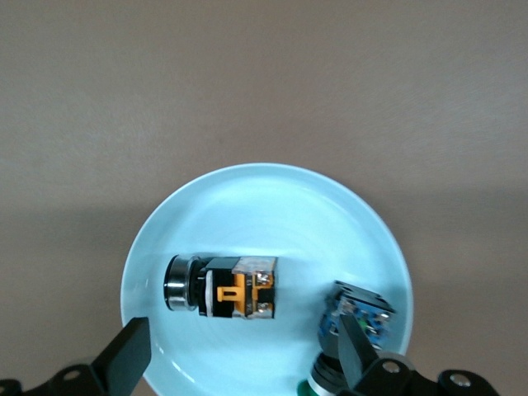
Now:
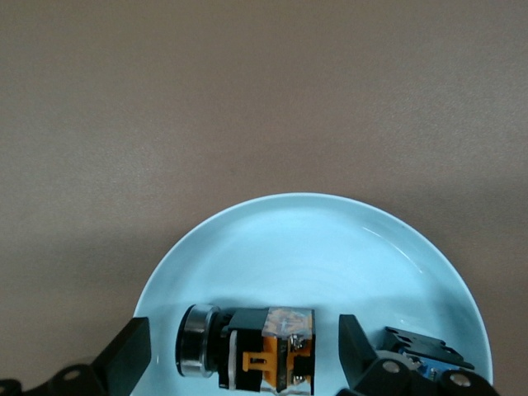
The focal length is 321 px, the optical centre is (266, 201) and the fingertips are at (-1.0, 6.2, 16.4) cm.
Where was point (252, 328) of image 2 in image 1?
[224, 268]
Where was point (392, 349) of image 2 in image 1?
[336, 296]
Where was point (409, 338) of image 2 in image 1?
[351, 289]
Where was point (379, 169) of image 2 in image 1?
[343, 150]
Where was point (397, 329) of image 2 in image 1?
[343, 282]
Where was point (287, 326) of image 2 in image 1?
[254, 267]
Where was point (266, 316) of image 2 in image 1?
[237, 261]
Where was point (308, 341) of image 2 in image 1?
[270, 277]
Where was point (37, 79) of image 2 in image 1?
[52, 42]
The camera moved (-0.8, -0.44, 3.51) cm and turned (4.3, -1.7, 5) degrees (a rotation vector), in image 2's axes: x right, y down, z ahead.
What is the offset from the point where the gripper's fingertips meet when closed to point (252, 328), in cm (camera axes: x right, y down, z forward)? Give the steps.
Same point in image 1: (224, 268)
Lens distortion: small
Without the rotation = (224, 268) rotated by (-4.3, 1.7, -5) degrees = (240, 296)
Shift in y = 296 − 328 = -32 px
Pixels from centre = 296 − 201 = 95 px
Depth = (focal length × move down − pixels from centre × move ahead) ÷ shift = (321 × (-0.44) − 95 × 3.51) ÷ (-32) = (-141.24 − 333.45) ÷ (-32) = -474.69 ÷ (-32) = 14.8 cm
Right of the camera = (x − centre x) × depth ÷ focal length = (252 − 266) × 14.8 ÷ 321 = -0.6 cm
Down from the camera = (y − centre y) × depth ÷ focal length = (328 − 201) × 14.8 ÷ 321 = 5.9 cm
From the fingertips = (right, down, depth) − fingertips = (-0.6, 5.9, 14.8) − (-1.0, 6.2, 16.4) = (0.4, -0.3, -1.6) cm
Between the fingers? yes
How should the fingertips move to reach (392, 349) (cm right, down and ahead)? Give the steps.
Same point in image 1: (336, 296)
Lens distortion: small
Without the rotation = (336, 296) rotated by (-4.3, 1.7, -5) degrees = (357, 316)
Shift in x = 357 − 392 = -35 px
Pixels from centre = 357 − 266 = 91 px
Depth = (focal length × move right − pixels from centre × move ahead) ÷ shift = (321 × (-0.8) − 91 × 3.51) ÷ (-35) = (-256.8 − 319.41) ÷ (-35) = -576.21 ÷ (-35) = 16.5 cm
Right of the camera = (x − centre x) × depth ÷ focal length = (392 − 266) × 16.5 ÷ 321 = 6.5 cm
Down from the camera = (y − centre y) × depth ÷ focal length = (349 − 201) × 16.5 ÷ 321 = 7.6 cm
From the fingertips = (right, down, depth) − fingertips = (6.5, 7.6, 16.5) − (-1.0, 6.2, 16.4) = (7.5, 1.4, 0.1) cm
Between the fingers? no
